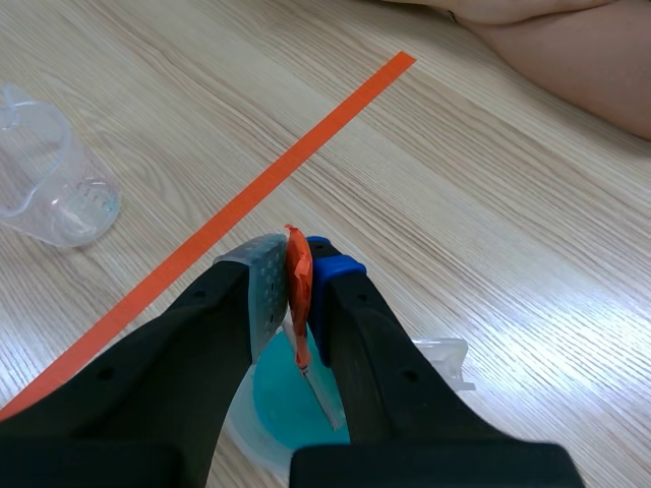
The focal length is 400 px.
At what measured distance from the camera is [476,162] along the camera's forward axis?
0.337 m

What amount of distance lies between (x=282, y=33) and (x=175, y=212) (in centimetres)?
22.4

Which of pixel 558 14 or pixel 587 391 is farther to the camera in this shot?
pixel 558 14

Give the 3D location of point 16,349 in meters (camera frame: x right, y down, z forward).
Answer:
(-0.251, 0.085, 0.313)

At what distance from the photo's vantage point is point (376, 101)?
0.370m

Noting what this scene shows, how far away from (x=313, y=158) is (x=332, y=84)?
84mm

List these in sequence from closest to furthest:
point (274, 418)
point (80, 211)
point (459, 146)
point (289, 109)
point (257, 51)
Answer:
point (274, 418), point (80, 211), point (459, 146), point (289, 109), point (257, 51)

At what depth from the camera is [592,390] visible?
265 millimetres

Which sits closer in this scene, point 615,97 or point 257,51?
point 615,97

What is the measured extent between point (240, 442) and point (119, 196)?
9.20 inches

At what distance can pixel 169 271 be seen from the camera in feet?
1.069

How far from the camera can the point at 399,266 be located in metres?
0.309

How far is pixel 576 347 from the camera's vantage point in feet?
0.906

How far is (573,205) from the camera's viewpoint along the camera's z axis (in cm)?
31.4

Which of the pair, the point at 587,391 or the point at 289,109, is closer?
the point at 587,391

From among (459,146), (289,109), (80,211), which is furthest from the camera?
(289,109)

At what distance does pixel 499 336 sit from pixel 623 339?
0.084m

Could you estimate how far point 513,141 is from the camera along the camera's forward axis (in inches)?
13.41

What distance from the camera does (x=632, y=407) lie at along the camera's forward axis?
0.259 metres

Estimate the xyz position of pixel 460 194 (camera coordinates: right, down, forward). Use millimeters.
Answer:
(106, -39, 327)

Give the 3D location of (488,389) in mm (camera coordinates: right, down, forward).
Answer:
(108, 101, 271)

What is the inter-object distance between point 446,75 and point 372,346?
0.362 metres

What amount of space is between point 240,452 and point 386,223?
199 millimetres
